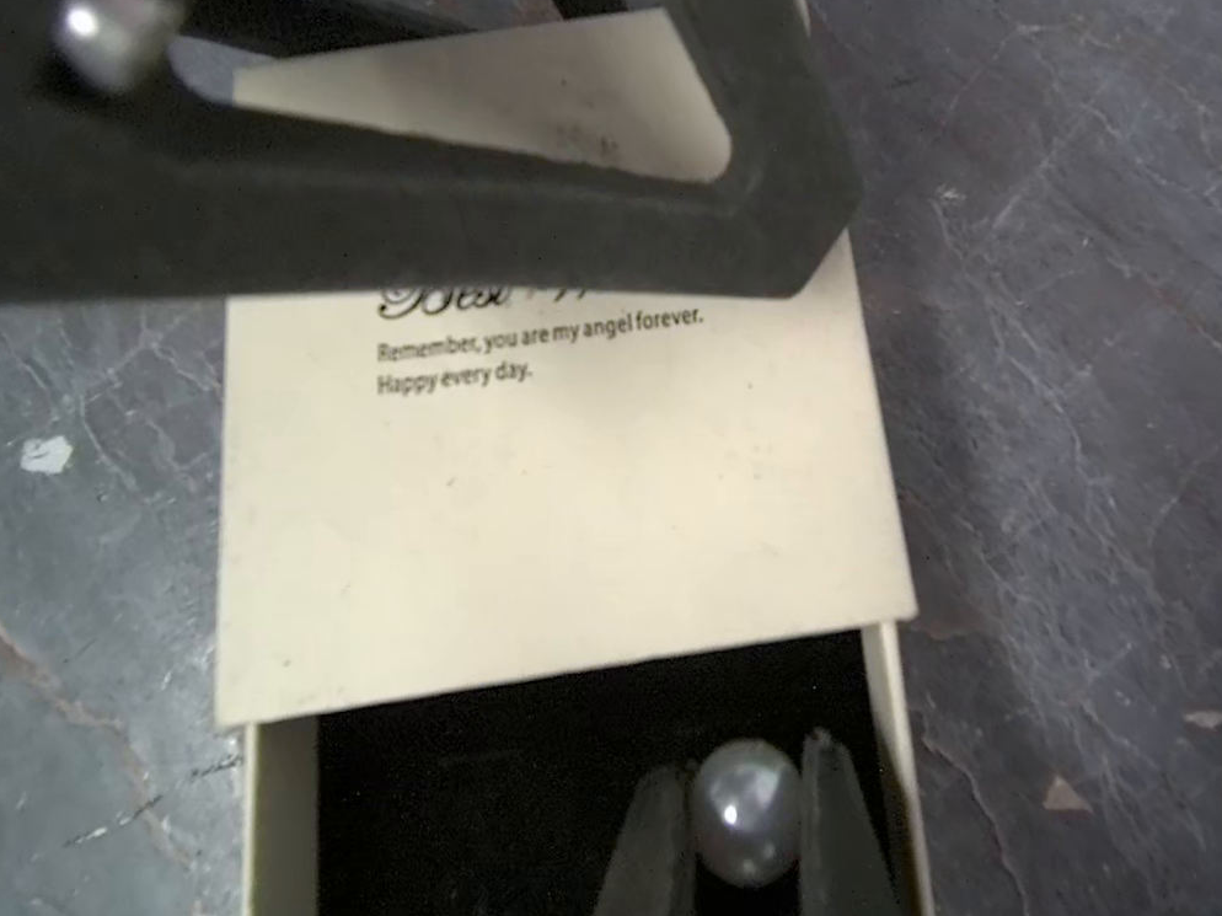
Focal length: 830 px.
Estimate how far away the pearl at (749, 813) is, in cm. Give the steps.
True size ≈ 1.1 cm
Edge pixels: (691, 813), (802, 813)
Size in pixels = 802 - 691 = 111 px
Distance from the camera = focal length * true size / size in pixels = 830 * 1.1 / 111 = 8.2 cm
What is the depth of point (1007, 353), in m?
0.14
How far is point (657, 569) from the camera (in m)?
0.10
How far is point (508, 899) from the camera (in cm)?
11.3
